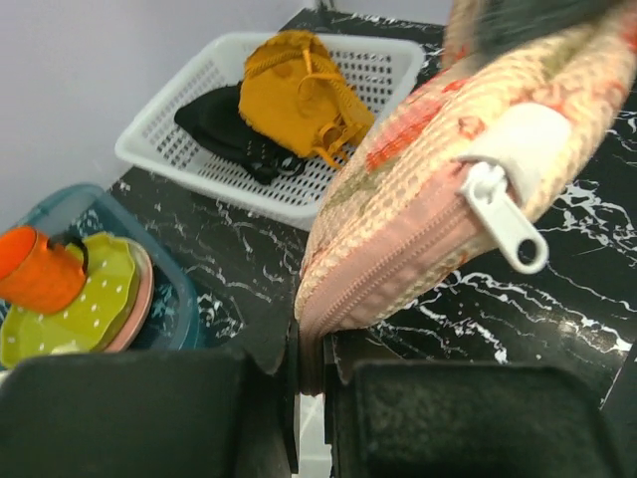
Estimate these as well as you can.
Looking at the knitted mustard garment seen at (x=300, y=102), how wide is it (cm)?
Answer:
17.2 cm, roughly.
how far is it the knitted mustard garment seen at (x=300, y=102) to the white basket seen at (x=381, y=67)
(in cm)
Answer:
11.2 cm
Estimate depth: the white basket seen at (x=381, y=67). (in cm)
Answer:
48.6 cm, roughly.
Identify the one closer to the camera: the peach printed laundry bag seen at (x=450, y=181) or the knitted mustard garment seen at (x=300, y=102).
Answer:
It looks like the peach printed laundry bag is nearer.
